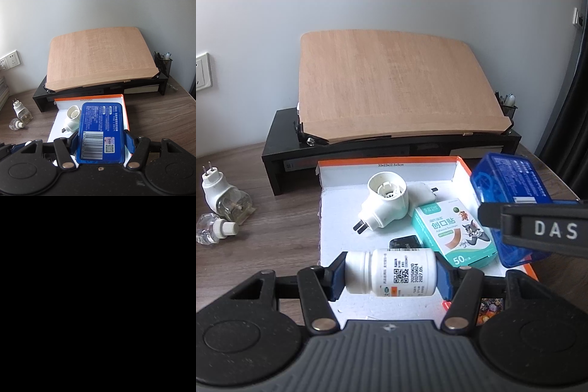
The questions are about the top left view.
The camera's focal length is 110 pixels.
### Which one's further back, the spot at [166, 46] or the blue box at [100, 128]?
the spot at [166, 46]

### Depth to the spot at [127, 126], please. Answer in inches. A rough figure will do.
10 inches

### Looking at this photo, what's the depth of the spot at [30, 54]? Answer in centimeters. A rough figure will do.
47 centimeters

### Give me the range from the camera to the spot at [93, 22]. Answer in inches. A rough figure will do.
16 inches

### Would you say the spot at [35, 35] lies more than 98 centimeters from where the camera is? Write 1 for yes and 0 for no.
0

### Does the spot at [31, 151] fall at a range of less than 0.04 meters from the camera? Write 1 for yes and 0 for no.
0

